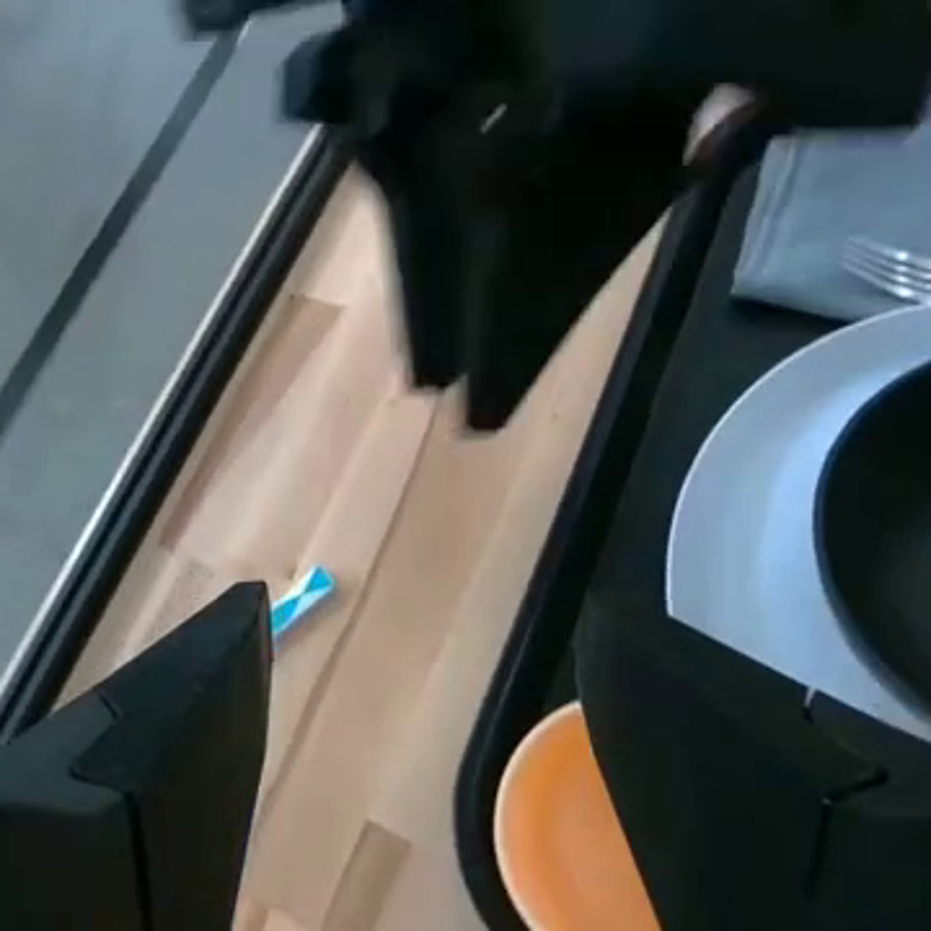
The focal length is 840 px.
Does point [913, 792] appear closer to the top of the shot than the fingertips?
No
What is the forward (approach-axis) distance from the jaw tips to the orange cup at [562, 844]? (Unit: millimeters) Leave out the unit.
123
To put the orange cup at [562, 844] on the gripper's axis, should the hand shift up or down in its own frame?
down
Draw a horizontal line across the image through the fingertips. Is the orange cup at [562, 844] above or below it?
Below
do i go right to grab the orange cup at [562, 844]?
Yes
